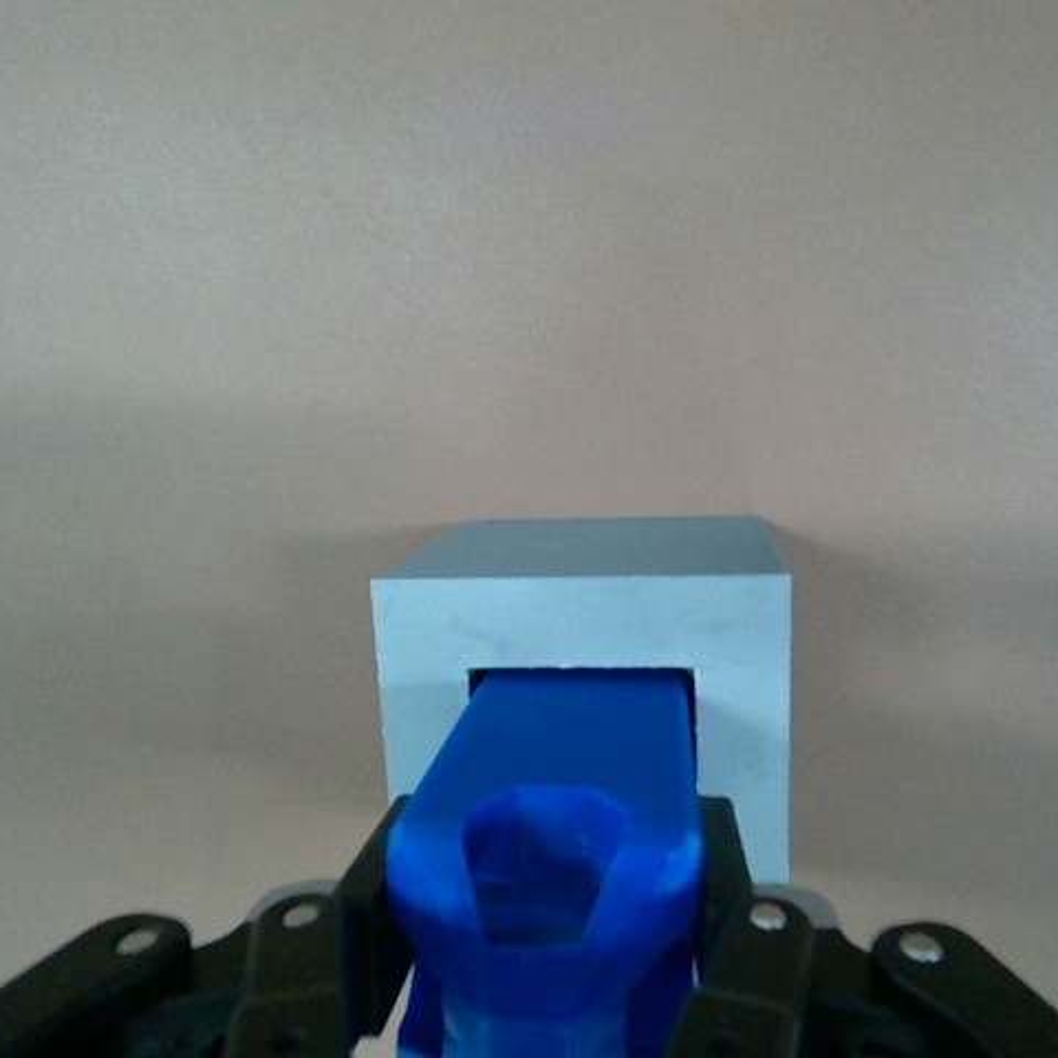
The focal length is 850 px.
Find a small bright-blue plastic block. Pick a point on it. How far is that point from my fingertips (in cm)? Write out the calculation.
Where the fingertips would meet: pixel (573, 822), depth ~ 15.5 cm
Small bright-blue plastic block: pixel (545, 838), depth ~ 13.6 cm
Forward = object depth - fingertip depth = 13.6 - 15.5 = -1.9 cm
Right of the fingertips ~ -0.3 cm
Down from the fingertips ~ -0.4 cm
Straight-line distance = sqrt(forward**2 + right**2 + down**2) = sqrt((-1.9)**2 + (-0.3)**2 + (-0.4)**2) = 2.0 cm
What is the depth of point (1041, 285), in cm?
23.9
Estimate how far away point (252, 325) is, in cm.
25.3
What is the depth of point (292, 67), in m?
0.240
